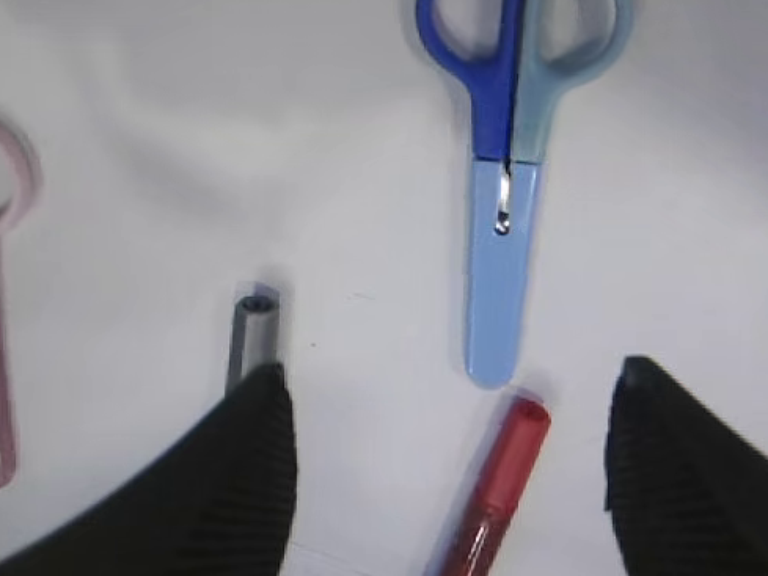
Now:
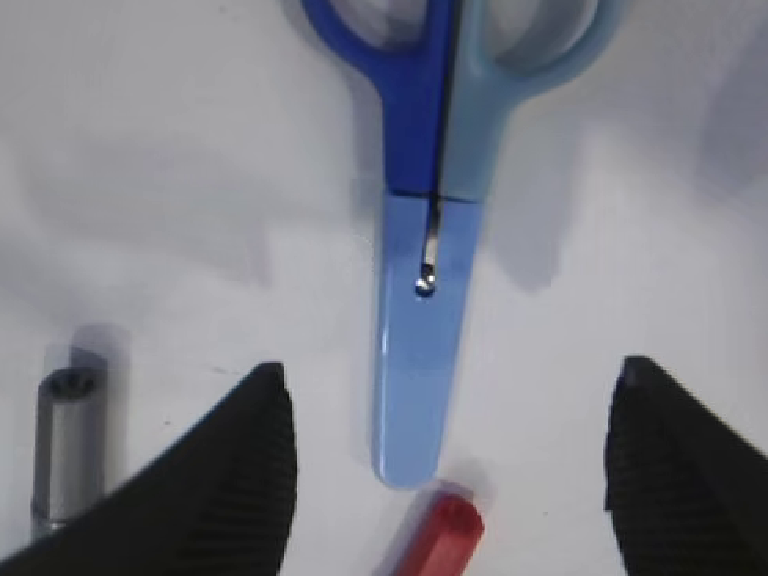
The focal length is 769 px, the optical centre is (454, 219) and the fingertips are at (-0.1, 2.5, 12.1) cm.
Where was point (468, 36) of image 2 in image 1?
[528, 50]
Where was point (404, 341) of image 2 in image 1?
[486, 271]
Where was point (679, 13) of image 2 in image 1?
[673, 29]
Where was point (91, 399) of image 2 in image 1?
[271, 314]
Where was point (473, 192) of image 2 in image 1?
[534, 157]
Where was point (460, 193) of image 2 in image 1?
[525, 158]
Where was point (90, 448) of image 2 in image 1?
[268, 347]
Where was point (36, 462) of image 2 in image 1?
[232, 356]
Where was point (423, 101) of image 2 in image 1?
[498, 93]
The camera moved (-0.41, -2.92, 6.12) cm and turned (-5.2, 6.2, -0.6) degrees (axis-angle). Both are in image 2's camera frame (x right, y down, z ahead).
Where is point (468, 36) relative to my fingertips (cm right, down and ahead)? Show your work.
In image 1: (528, 50)
Lens distortion: small
Without the rotation = (528, 50) rotated by (5.2, -6.2, 0.6) degrees = (447, -24)
Disparity in y = -24 - 36 = -60 px
Pixels from centre = -24 - 219 = -243 px
Depth = (focal length × move down - pixels from centre × move ahead) / disparity = (769 × (-2.92) - (-243) × 6.12) / (-60) = (-2245.48 - (-1487.16)) / (-60) = -758.32 / (-60) = 12.6 cm
Right of the camera = (x - centre x) × depth / focal length = (468 - 454) × 12.6 / 769 = 0.2 cm
Down from the camera = (y - centre y) × depth / focal length = (36 - 219) × 12.6 / 769 = -3.0 cm
From the fingertips = (right, down, depth) - fingertips = (0.2, -3.0, 12.6) - (-0.1, 2.5, 12.1) = (0.3, -5.5, 0.5) cm
Would closing now pinch that exact spot? no
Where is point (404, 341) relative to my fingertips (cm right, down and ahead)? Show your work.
In image 1: (486, 271)
Lens distortion: small
Without the rotation = (486, 271) rotated by (5.2, -6.2, 0.6) degrees = (402, 201)
Disparity in y = 201 - 341 = -140 px
Pixels from centre = 201 - 219 = -18 px
Depth = (focal length × move down - pixels from centre × move ahead) / disparity = (769 × (-2.92) - (-18) × 6.12) / (-140) = (-2245.48 - (-110.16)) / (-140) = -2135.32 / (-140) = 15.3 cm
Right of the camera = (x - centre x) × depth / focal length = (404 - 454) × 15.3 / 769 = -1.0 cm
Down from the camera = (y - centre y) × depth / focal length = (341 - 219) × 15.3 / 769 = 2.4 cm
From the fingertips = (right, down, depth) - fingertips = (-1.0, 2.4, 15.3) - (-0.1, 2.5, 12.1) = (-0.9, -0.1, 3.2) cm
Would closing now pinch that exact spot? no
